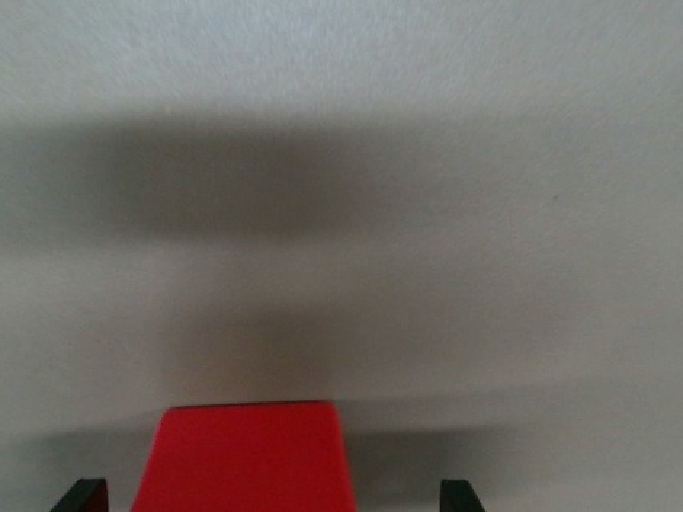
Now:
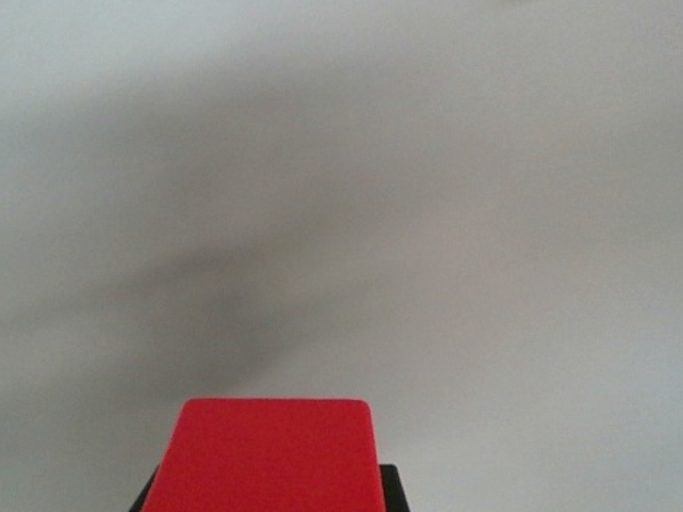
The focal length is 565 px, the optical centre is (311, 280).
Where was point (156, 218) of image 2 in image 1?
[644, 92]
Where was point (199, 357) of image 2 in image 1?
[581, 387]
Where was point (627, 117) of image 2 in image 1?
out of view
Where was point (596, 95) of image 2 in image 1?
out of view
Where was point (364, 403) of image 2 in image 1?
moved
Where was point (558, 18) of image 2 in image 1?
out of view
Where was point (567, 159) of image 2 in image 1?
out of view
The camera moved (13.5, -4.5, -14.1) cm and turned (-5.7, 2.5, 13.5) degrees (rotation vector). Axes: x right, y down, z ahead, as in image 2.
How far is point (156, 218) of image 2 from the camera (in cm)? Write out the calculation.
Same point in image 1: (644, 92)
Lens distortion: small
Corrected for the turn = (644, 92) rotated by (5.7, -2.5, -13.5) degrees = (566, -40)
Disparity in x = 566 - 156 = 410 px
Pixels from centre = 566 - 311 = 255 px
Depth = (focal length × move right - pixels from centre × move ahead) / disparity = (565 × 13.5 - 255 × (-14.1)) / 410 = (7627.5 - (-3595.5)) / 410 = 11223 / 410 = 27.4 cm
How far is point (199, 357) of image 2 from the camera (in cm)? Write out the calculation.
Same point in image 1: (581, 387)
Lens distortion: small
Corrected for the turn = (581, 387) rotated by (5.7, -2.5, -13.5) degrees = (560, 268)
Disparity in x = 560 - 199 = 361 px
Pixels from centre = 560 - 311 = 249 px
Depth = (focal length × move right - pixels from centre × move ahead) / disparity = (565 × 13.5 - 249 × (-14.1)) / 361 = (7627.5 - (-3510.9)) / 361 = 11138.4 / 361 = 30.9 cm
